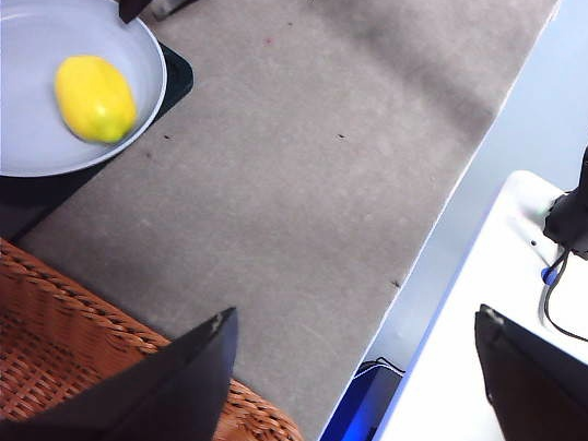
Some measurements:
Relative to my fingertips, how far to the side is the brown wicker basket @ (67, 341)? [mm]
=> The lateral move that lines the hand up with the brown wicker basket @ (67, 341) is 204mm to the left.
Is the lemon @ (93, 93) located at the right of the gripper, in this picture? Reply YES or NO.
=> NO
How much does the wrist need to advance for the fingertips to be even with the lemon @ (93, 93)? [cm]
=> Along where the gripper points, the separation between its tips and the lemon @ (93, 93) is 29.2cm.
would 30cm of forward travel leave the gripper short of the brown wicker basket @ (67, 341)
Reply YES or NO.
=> NO
